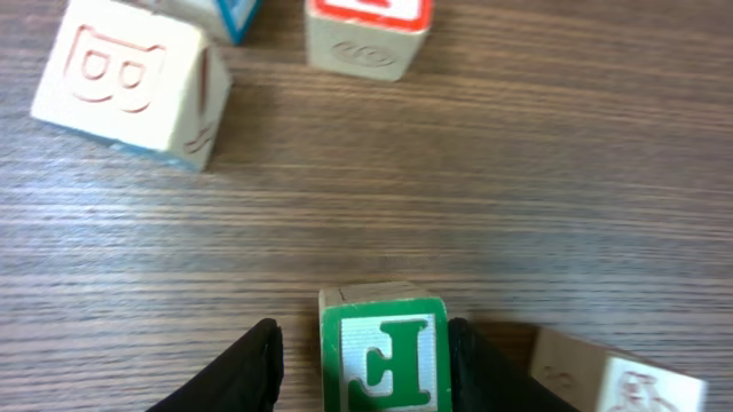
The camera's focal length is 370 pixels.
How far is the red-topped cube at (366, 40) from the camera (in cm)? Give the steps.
True size: about 3.3 cm
Endpoints: (306, 40), (423, 40)
Size in the image = 423 - 306 = 117 px
Distance from the camera = focal length * true size / size in the image = 370 * 3.3 / 117 = 10.4 cm
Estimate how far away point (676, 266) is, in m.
0.132
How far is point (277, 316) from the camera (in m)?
0.113
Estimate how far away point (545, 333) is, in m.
0.120
